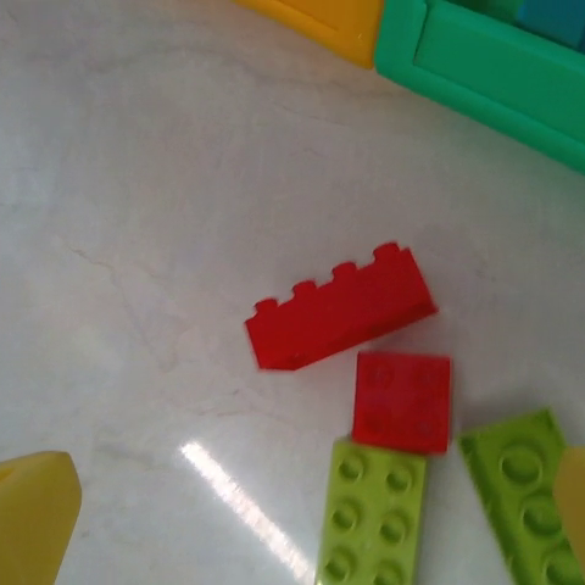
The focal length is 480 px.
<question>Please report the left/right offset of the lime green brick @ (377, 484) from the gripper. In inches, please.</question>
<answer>0.8 to the right</answer>
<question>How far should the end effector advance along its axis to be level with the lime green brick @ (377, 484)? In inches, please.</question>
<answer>1.8</answer>
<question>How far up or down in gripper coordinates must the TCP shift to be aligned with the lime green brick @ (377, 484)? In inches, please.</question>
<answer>2.1 down</answer>
